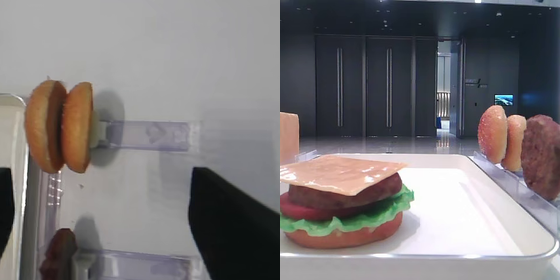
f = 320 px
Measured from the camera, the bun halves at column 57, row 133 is 30.1 cm away.
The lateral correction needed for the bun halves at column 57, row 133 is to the left.
